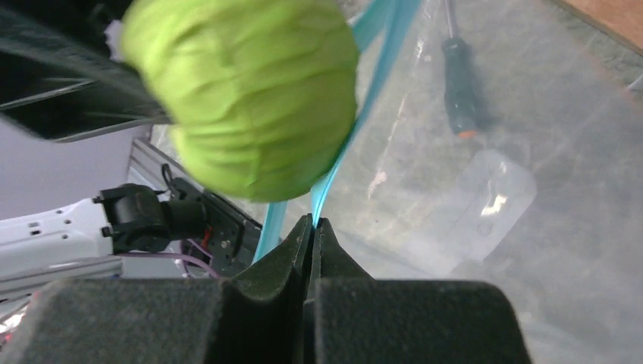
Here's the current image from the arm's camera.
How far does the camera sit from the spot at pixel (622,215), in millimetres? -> It's about 231 millimetres away.
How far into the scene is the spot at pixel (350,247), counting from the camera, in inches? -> The depth is 14.6 inches.
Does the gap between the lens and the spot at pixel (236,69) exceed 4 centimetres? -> yes
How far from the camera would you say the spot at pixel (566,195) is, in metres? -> It's 0.251 metres away.
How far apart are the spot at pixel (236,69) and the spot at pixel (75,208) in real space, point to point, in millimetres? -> Somewhere around 407 millimetres.
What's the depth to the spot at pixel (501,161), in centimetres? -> Close to 27.8 centimetres.
